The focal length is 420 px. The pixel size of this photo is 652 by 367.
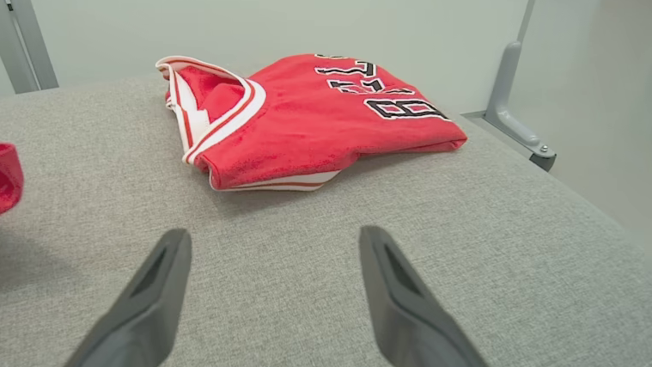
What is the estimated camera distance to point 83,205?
25.4cm

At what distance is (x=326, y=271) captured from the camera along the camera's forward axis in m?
0.24

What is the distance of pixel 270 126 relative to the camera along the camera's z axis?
0.29 m

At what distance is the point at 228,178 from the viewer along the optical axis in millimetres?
242

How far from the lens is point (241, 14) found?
0.72m

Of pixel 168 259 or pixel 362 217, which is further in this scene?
pixel 362 217

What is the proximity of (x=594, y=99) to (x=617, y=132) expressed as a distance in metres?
0.26

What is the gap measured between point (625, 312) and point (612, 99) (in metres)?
1.80

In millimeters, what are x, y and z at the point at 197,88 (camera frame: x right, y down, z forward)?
(-111, -82, 356)

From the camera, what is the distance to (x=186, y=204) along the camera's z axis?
10.56 inches

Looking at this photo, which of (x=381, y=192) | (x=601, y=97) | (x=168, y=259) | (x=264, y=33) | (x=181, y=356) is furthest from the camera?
(x=601, y=97)

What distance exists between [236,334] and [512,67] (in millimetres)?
1061

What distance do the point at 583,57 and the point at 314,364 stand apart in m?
2.32

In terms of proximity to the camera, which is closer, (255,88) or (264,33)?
(255,88)

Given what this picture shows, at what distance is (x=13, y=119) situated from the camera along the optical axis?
1.101 ft

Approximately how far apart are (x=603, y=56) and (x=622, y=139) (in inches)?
31.46

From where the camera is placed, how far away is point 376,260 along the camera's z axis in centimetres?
10.1

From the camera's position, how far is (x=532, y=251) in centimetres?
28.1

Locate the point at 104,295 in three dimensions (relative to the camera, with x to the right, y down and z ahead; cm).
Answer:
(-11.8, 6.0, 20.7)

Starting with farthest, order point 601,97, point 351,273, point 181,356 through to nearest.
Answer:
point 601,97
point 351,273
point 181,356

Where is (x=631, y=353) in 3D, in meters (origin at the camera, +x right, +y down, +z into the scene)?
(0.161, 0.090, 0.240)

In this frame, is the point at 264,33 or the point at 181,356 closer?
the point at 181,356

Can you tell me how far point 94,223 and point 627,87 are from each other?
6.960 ft
